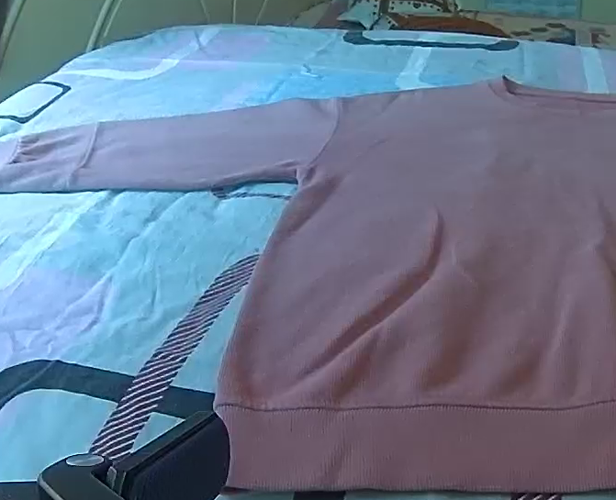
Q1. distance camera the spot at pixel (x=485, y=43)
Report lengths in cm. Roughly is fine. Don't use digits.
A1. Ninety-two centimetres.

Q2. Assess if the spot at pixel (x=573, y=38) is at a larger distance from the camera than the spot at pixel (x=430, y=261).
A2. Yes.

Q3. Estimate how far from the lens the spot at pixel (x=355, y=483) is. Report lengths in cm. Roughly is fine. Don't use digits.
A3. Thirty-three centimetres.

